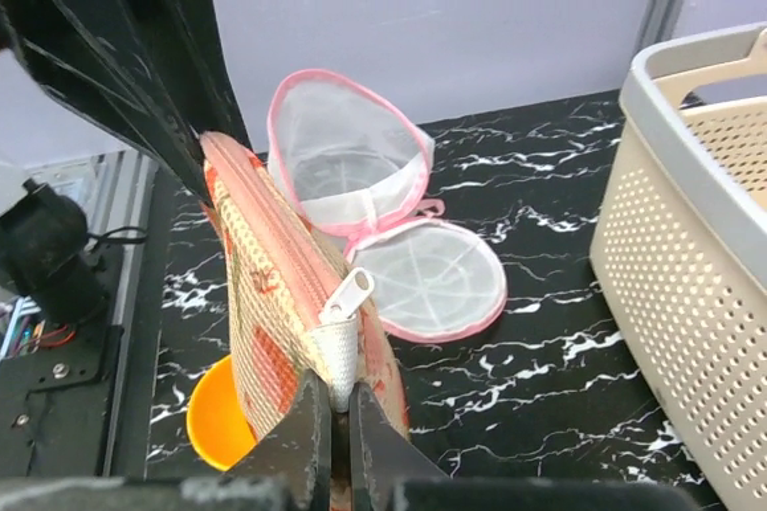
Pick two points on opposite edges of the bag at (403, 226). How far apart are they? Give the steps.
Physical size ~ 30.2 cm
Opposite edges: (290, 77), (480, 328)
Apparent size = sqrt((480 - 290)**2 + (328 - 77)**2) = 315 px
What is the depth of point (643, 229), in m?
0.393
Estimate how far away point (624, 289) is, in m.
0.437
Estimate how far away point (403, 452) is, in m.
0.092
